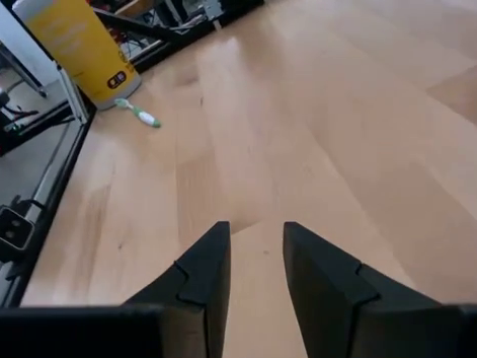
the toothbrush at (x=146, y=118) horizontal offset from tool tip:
Left by 13.4cm
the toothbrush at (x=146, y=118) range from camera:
48.6cm
